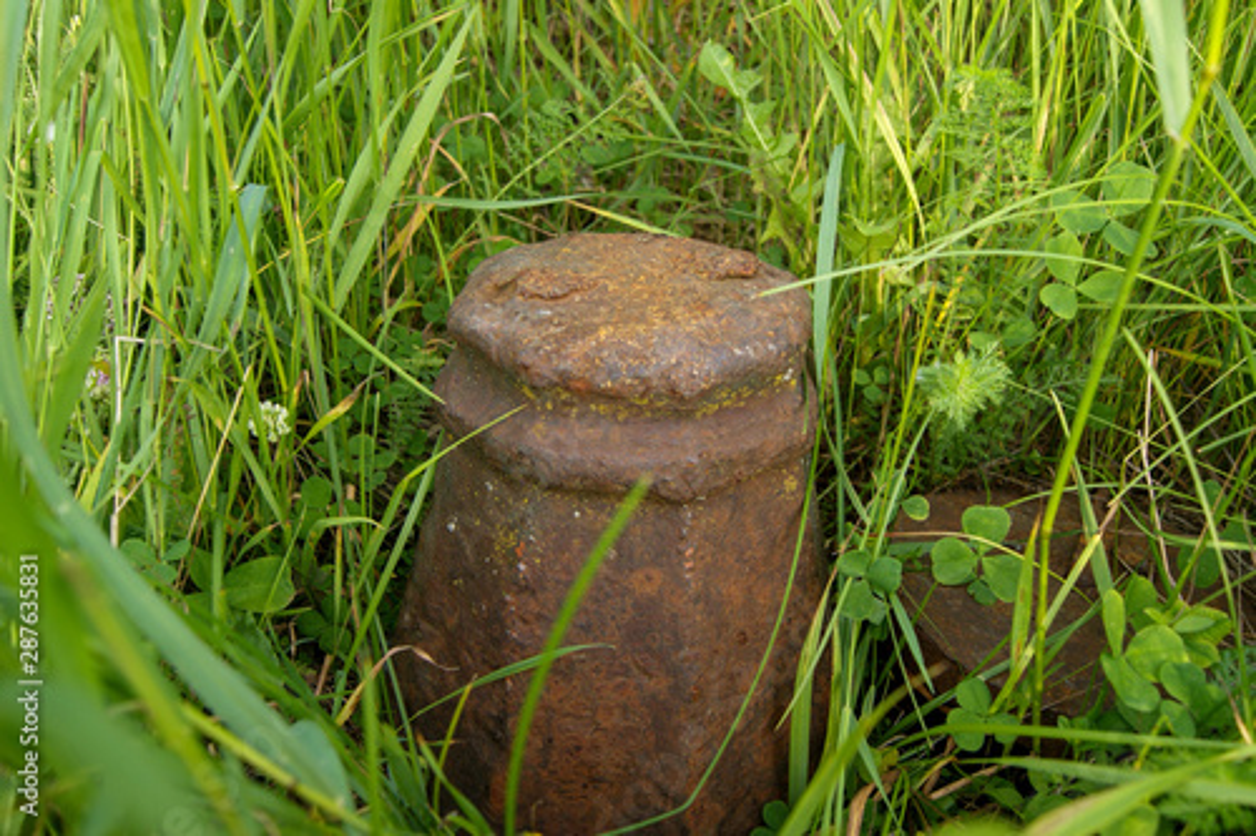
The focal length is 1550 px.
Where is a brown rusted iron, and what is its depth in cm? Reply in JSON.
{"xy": [669, 571], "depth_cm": 58.6}
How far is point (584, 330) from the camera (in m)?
0.575
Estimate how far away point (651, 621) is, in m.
0.591
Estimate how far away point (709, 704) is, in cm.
60.6
